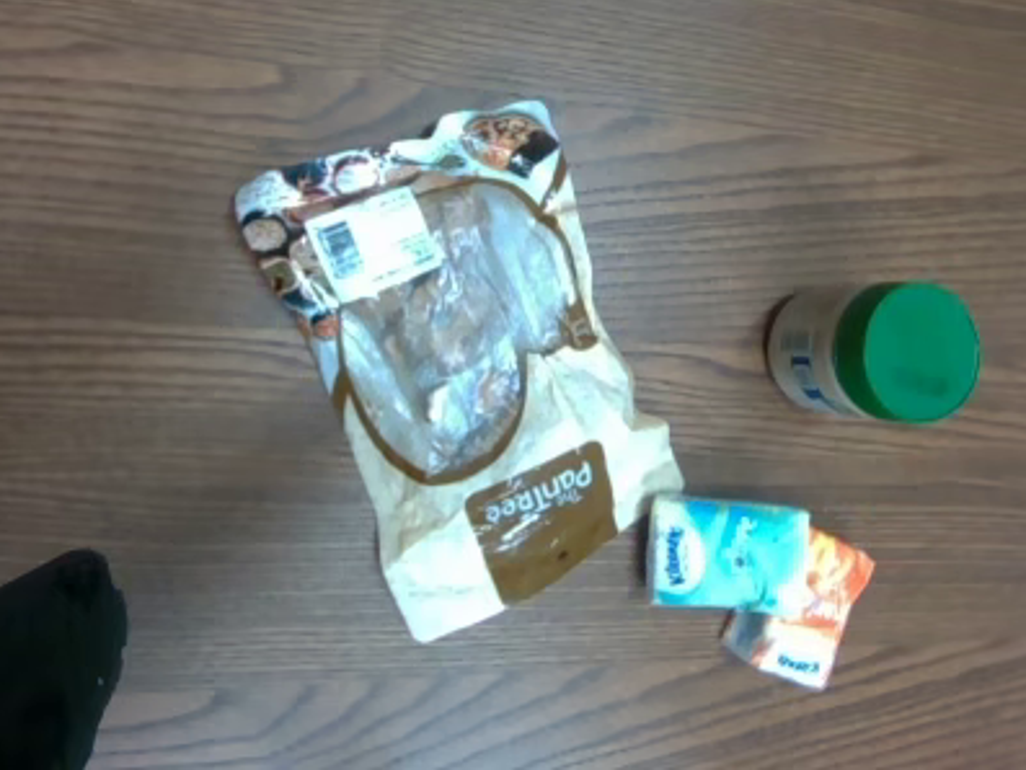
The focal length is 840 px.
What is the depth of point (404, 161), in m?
0.378
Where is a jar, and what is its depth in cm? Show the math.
Pixel: (874, 344)
Opposite edges: (768, 352), (978, 352)
Apparent size = 978 − 768 = 210 px
True size ≈ 9.9 cm
Depth = focal length × true size / apparent size = 840 × 9.9 / 210 = 39.6 cm
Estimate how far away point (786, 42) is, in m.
0.466
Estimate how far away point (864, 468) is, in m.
0.471
